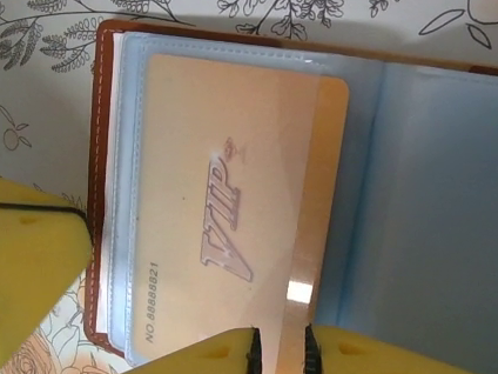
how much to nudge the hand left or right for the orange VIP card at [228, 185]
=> Left: 1.3cm
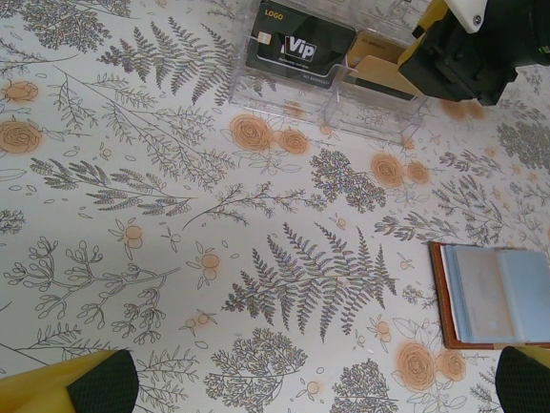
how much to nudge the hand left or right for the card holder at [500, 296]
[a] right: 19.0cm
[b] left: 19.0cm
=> [a]
